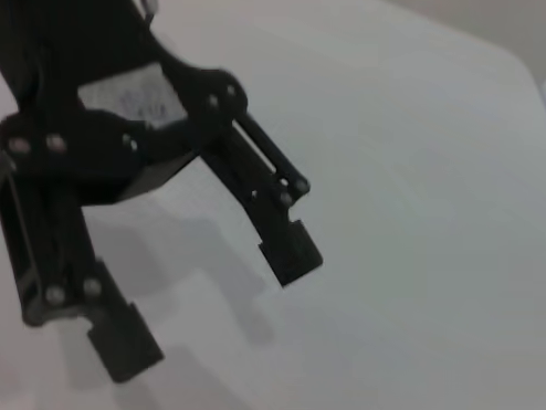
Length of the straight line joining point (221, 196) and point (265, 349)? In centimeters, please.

roughly 9.2 cm

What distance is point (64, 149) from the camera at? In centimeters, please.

Maybe 17.7 cm.

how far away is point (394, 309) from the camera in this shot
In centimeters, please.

37.0 cm, roughly.

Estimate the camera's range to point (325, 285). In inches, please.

Roughly 14.2 in.

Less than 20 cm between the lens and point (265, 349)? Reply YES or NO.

NO

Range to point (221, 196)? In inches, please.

Around 14.6 in.

